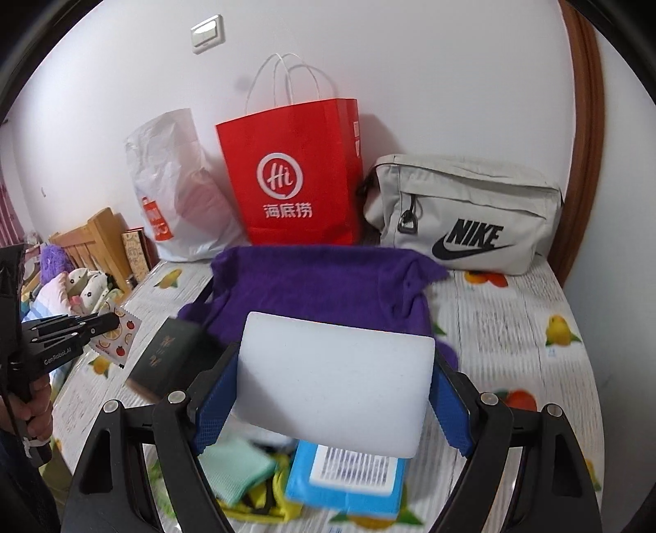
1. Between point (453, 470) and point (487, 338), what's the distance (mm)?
about 181 millimetres
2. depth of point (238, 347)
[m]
about 0.103 metres
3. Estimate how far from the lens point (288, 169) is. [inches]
about 15.0 inches
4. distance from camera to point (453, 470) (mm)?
about 172 millimetres
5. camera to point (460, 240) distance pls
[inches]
about 14.0 inches
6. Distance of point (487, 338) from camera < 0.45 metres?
yep
